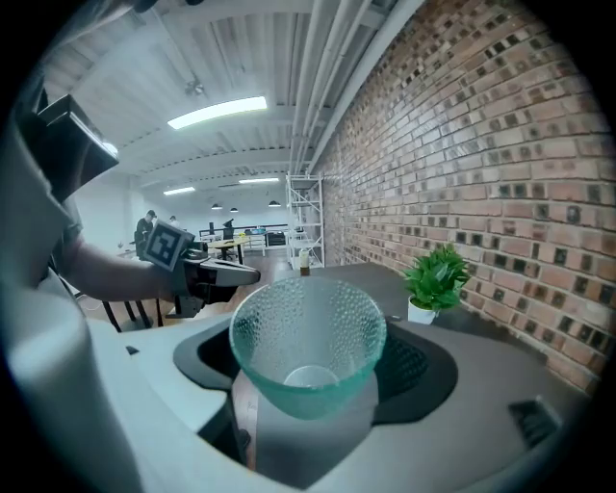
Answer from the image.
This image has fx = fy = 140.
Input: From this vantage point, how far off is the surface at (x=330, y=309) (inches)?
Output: roughly 4.0 inches
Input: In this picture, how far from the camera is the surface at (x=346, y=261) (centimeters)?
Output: roughly 176.6 centimeters
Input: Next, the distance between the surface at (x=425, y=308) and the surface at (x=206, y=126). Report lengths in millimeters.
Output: roughly 3183 millimeters
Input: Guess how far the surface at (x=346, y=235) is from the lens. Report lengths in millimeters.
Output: roughly 1676 millimeters
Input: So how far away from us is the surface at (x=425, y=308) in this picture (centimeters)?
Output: roughly 35.6 centimeters
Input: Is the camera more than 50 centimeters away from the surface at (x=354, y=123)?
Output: yes
